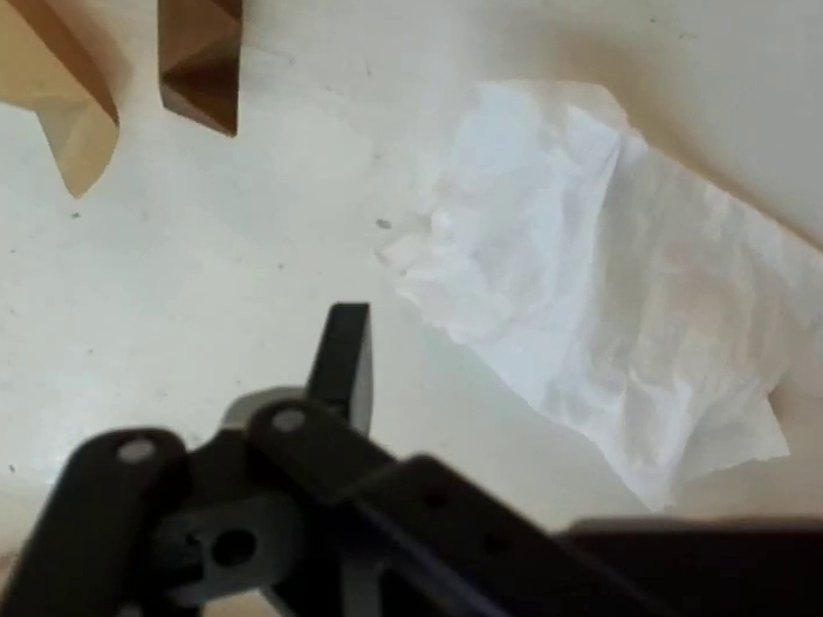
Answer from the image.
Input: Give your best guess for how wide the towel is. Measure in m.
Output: 0.100
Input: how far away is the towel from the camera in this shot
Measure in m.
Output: 0.280
